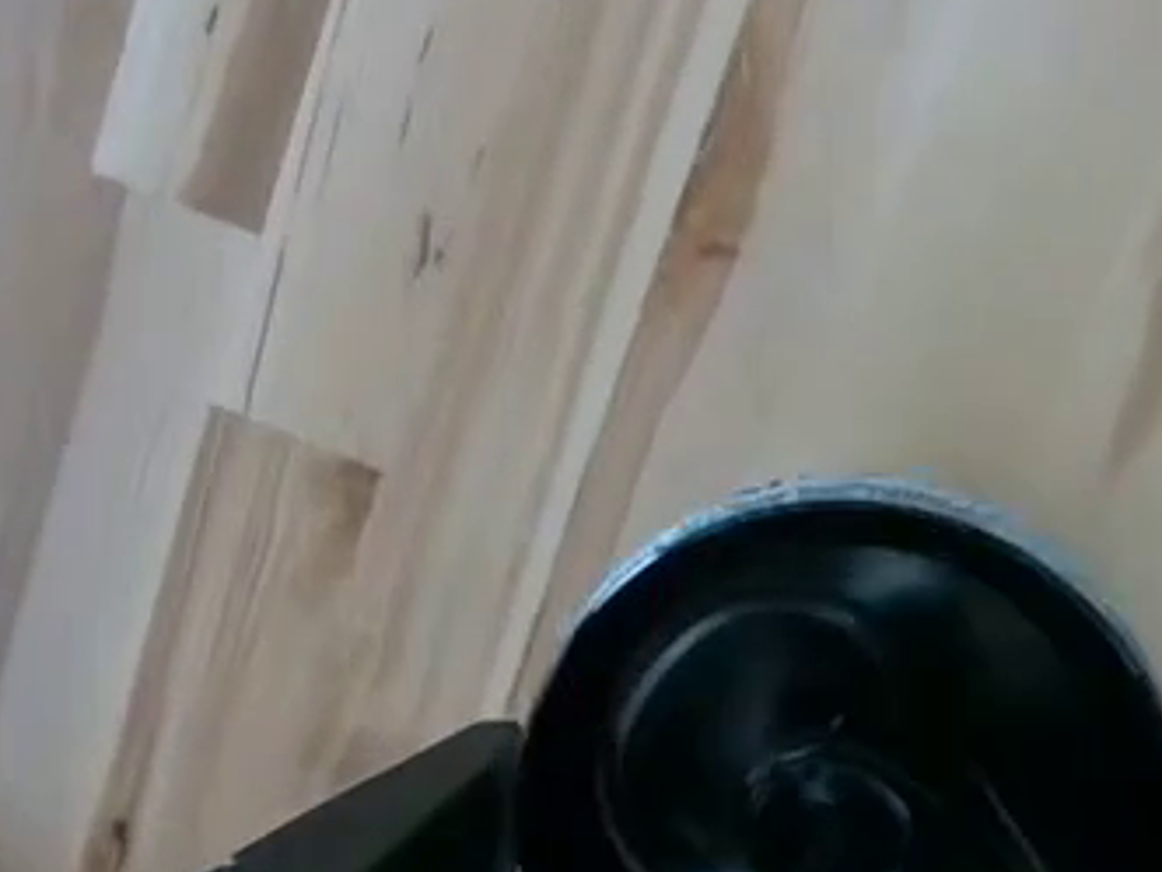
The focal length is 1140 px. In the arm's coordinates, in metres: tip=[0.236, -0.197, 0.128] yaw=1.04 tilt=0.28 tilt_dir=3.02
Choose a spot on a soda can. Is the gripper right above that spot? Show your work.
Soda can: pixel (841, 800)
Spot straight below the gripper: (855, 777)
Offset right in the picture ≈ 0.000 m
Offset up in the picture ≈ 0.000 m
Picture right, in the arm's axes = (cos(yaw), sin(yaw)) = (cos(1.04), sin(1.04)) = (0.506, 0.862)
Picture up, in the arm's axes = (-sin(yaw), cos(yaw)) = (-0.862, 0.506)
Move = offset right · picture right + offset up · picture up = 0.000 · (0.506, 0.862) + 0.000 · (-0.862, 0.506) = (0.000, 0.000) m
Goal = tip + move = (0.236, -0.197) + (0.000, 0.000) = (0.236, -0.197) m
Distance to move = √(0.000² + 0.000²) = 0.000 m
Lined up (within 0.02 m)? 0.000 < 0.02, so yes
